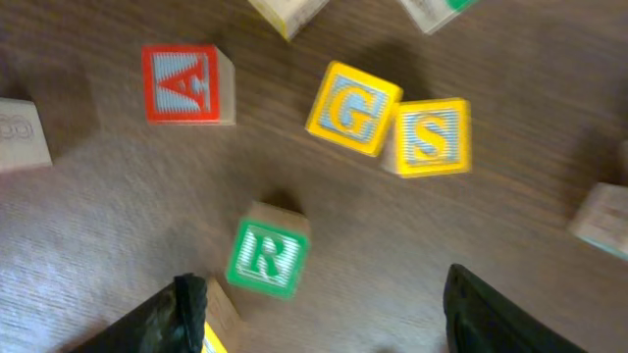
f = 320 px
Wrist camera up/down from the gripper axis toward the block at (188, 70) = up
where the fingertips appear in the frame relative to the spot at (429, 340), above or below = above
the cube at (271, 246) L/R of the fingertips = left
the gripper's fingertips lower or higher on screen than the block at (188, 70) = lower
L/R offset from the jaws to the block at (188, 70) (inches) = left by 2
